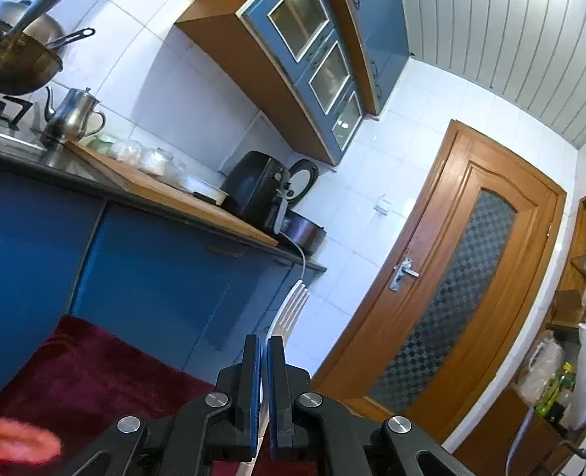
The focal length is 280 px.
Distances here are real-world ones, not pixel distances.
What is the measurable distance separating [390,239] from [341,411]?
4.790ft

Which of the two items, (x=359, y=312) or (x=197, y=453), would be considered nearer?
(x=197, y=453)

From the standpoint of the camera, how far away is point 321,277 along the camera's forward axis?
1.52 metres

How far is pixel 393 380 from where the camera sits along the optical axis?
1279 millimetres

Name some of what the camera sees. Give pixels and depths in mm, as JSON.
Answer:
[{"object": "pale fork", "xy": [289, 309], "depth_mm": 155}]

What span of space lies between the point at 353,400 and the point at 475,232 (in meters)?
1.10

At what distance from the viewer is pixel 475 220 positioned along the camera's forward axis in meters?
1.29

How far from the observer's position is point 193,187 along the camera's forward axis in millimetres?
886

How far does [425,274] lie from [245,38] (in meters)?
1.28

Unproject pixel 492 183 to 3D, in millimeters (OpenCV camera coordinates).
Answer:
(1113, -334, 1277)

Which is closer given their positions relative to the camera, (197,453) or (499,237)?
(197,453)

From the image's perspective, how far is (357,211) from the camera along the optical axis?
1.53m

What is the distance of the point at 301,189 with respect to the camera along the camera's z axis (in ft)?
5.13

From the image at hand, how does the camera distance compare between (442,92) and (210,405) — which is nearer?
(210,405)

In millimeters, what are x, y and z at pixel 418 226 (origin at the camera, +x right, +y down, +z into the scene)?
(655, -75, 1382)

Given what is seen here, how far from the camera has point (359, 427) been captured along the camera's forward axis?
6.6 cm

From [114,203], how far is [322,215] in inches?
50.47

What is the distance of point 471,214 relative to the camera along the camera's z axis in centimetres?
130.1
